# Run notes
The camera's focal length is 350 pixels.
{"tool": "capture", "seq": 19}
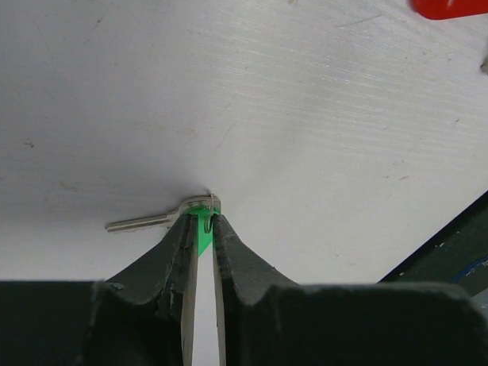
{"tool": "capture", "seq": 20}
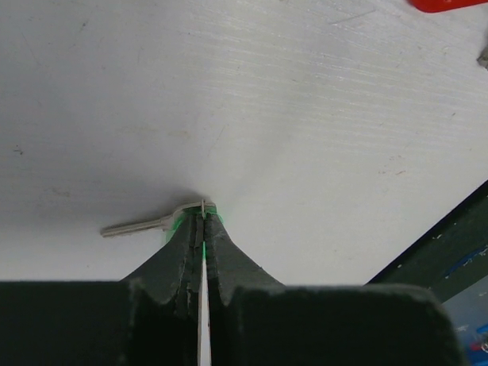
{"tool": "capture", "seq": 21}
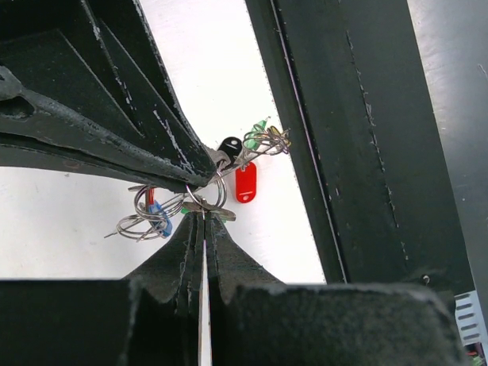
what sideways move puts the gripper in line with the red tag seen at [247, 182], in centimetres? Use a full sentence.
Compared with the fingertips, the red tag seen at [247, 182] sits off to the side by 4.0cm right.

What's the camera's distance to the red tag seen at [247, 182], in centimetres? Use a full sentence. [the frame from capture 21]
The red tag seen at [247, 182] sits 35.9cm from the camera.

